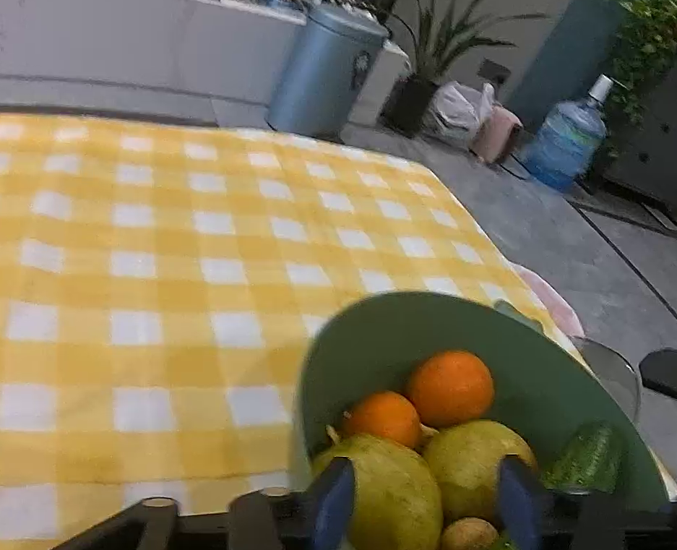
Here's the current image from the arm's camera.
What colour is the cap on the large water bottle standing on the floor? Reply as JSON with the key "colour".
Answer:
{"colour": "white"}
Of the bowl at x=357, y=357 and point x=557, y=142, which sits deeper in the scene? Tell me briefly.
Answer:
Point x=557, y=142, by depth.
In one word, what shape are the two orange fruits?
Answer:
Round
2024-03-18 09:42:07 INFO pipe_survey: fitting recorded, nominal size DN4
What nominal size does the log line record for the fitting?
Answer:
The log line records a nominal size of DN4.
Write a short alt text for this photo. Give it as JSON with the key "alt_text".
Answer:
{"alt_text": "A green bowl of fruit and vegetables on a table with a checked cloth, with a bin, a potted plant and a water bottle on the floor behind."}
